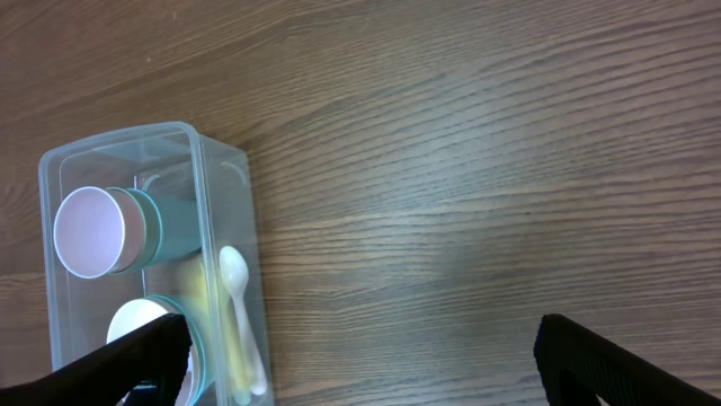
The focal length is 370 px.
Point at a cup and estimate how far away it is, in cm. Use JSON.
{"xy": [98, 227], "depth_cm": 29.6}
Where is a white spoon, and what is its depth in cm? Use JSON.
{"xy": [233, 266], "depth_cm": 37.4}
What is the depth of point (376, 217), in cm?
36.1
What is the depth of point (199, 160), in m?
0.31
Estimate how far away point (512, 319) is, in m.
0.33
